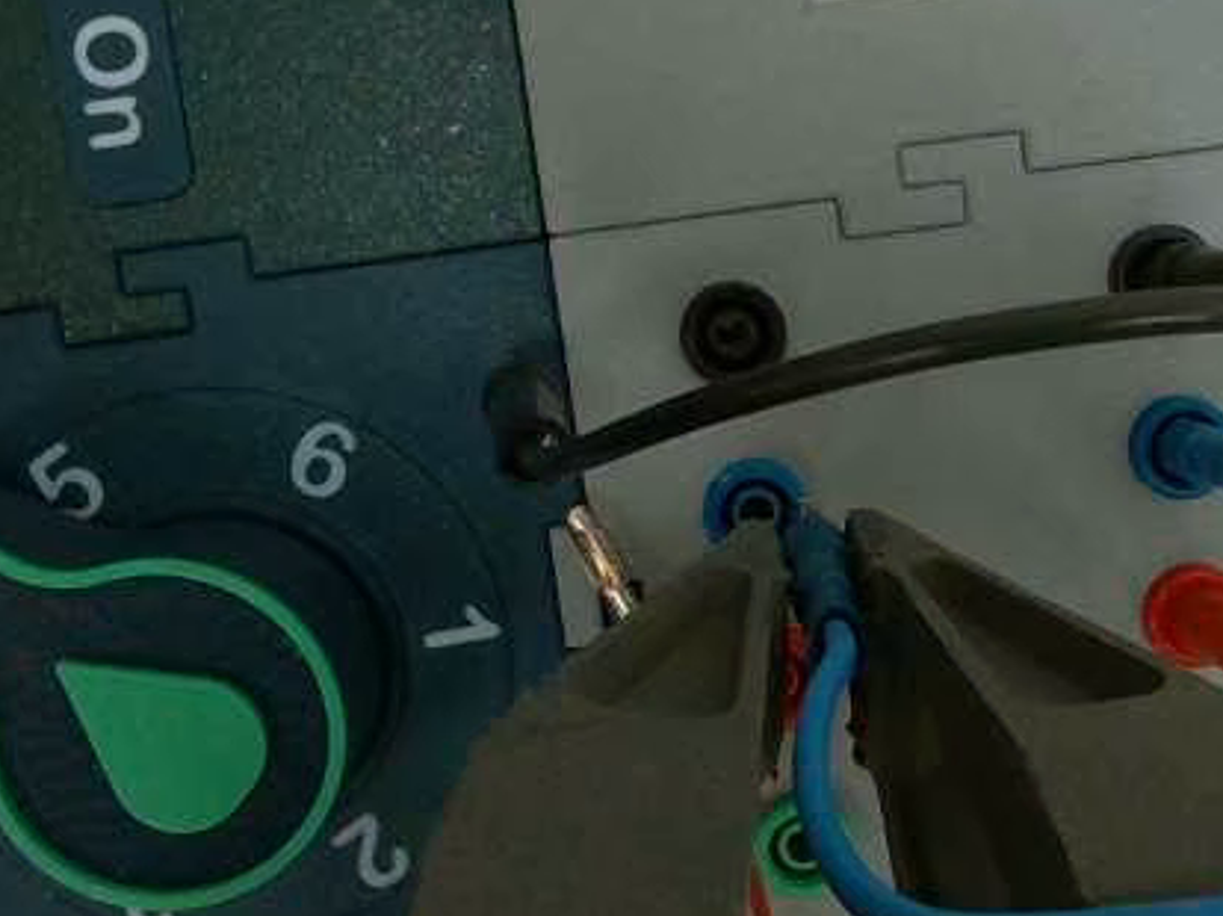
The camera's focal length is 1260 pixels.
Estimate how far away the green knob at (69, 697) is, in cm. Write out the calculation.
Real span ≈ 3.6 cm
Opposite edges: (32, 863), (100, 560)
Span in the image = sqrt((100 - 32)^2 + (863 - 560)^2) = 311 px
Distance = focal length * real span / span in the image = 1260 * 3.6 / 311 = 14.6 cm
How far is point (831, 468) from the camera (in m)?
0.163
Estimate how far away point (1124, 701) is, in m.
0.088
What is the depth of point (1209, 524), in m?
0.166
